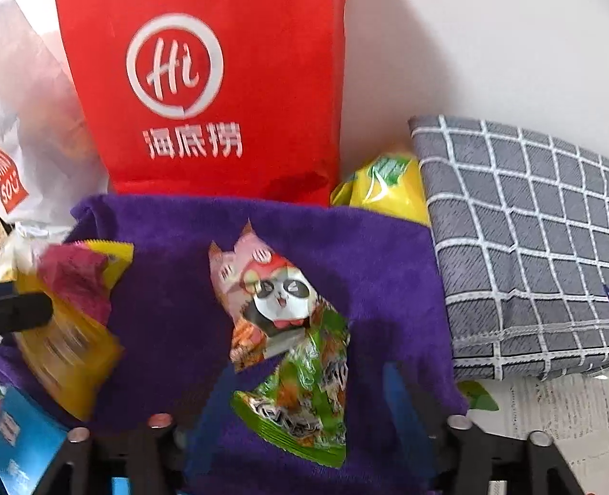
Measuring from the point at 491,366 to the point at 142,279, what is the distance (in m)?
0.268

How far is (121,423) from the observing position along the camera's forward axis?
0.138 metres

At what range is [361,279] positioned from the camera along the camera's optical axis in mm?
210

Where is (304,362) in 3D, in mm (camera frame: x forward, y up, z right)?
(137, -56, 0)

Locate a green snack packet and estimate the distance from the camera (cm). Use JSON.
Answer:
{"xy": [309, 403], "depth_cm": 13.1}

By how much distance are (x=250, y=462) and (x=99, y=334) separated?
4.72 inches

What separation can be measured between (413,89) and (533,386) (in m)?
0.281

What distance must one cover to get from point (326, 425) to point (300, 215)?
0.153 meters

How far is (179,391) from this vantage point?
0.521ft

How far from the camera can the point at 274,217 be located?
9.25 inches

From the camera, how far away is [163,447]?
5.9 cm

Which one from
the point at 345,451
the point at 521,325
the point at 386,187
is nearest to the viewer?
the point at 345,451

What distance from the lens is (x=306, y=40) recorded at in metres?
0.149

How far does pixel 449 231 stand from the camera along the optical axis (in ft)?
0.625

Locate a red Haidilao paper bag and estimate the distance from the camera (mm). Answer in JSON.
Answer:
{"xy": [218, 81], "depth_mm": 174}

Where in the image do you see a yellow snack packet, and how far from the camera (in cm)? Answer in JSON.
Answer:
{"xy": [69, 345], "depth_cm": 12.6}

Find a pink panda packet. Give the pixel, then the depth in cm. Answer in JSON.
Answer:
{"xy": [271, 297], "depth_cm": 16.1}

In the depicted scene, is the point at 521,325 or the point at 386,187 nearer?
the point at 521,325

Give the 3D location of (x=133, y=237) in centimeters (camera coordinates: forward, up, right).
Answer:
(26.0, 1.4, -17.0)

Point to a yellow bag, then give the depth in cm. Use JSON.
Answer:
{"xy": [381, 187], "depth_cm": 23.5}

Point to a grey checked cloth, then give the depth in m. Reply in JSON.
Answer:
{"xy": [535, 249], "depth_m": 0.190}

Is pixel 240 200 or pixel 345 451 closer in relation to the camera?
pixel 345 451

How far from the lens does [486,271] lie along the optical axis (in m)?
0.172
